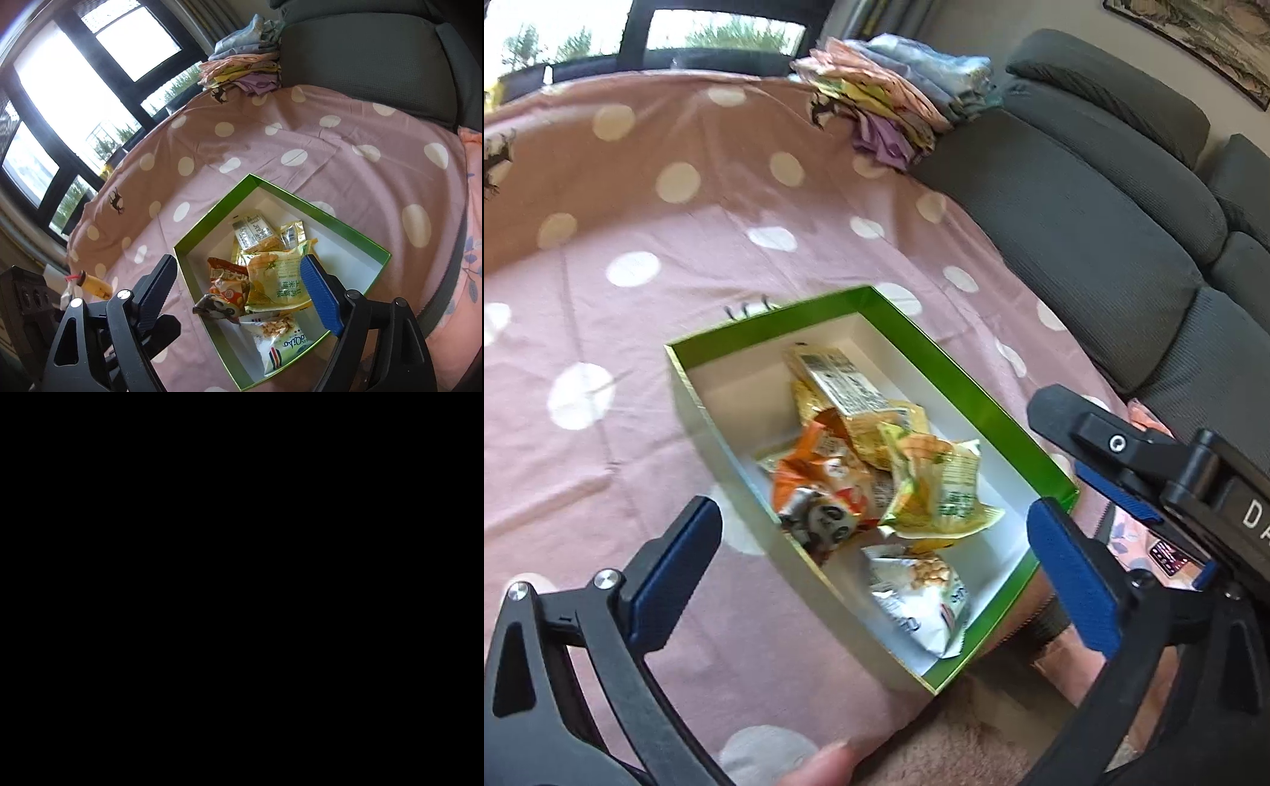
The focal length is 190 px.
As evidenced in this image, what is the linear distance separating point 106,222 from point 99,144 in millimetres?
840

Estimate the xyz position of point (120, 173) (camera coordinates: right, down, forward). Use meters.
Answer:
(-0.493, -0.136, 0.645)

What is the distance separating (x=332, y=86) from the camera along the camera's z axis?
0.44m

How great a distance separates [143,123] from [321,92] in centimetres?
113.5

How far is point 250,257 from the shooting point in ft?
0.72

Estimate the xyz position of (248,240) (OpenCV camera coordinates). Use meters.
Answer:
(0.014, 0.052, 0.283)

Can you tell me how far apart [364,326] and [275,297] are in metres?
0.15

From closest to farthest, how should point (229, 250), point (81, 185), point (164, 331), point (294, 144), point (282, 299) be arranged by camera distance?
point (164, 331) < point (282, 299) < point (229, 250) < point (294, 144) < point (81, 185)

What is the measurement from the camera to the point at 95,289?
0.45 m

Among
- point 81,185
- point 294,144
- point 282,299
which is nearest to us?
point 282,299

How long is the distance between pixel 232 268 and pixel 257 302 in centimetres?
5.7

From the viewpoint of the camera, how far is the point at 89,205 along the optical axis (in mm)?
624

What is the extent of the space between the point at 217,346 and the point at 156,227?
0.49m

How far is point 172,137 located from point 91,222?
497mm

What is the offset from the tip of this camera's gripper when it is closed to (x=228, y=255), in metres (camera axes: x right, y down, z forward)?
(-0.023, 0.056, 0.207)

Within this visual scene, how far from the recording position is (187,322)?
286 millimetres

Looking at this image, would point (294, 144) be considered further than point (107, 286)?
No

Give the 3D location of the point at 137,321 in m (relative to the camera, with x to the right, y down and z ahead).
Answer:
(-0.044, 0.050, 0.060)

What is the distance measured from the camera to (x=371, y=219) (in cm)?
23.2

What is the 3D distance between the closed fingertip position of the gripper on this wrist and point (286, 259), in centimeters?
8.5

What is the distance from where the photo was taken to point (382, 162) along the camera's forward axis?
28.0cm

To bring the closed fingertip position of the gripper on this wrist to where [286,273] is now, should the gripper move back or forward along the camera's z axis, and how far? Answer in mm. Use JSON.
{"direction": "forward", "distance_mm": 60}

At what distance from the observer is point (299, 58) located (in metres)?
0.50

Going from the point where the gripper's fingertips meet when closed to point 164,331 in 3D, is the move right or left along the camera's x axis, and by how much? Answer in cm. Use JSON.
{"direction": "left", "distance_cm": 4.6}

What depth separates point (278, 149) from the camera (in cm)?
48.4

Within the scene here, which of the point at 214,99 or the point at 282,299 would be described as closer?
the point at 282,299
